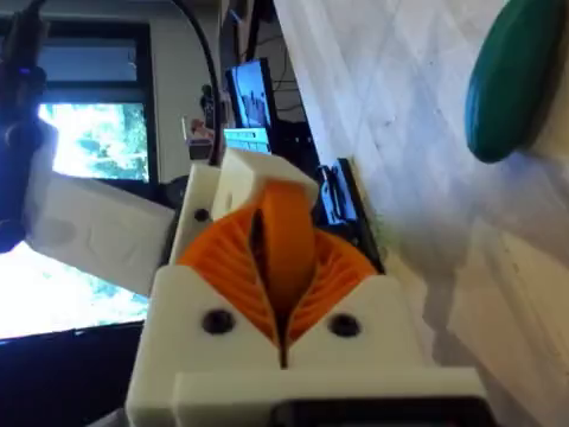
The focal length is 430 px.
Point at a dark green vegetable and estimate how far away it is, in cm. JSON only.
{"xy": [513, 76], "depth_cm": 21.4}
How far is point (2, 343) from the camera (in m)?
1.824
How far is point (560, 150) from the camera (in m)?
0.215
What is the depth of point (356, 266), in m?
0.171
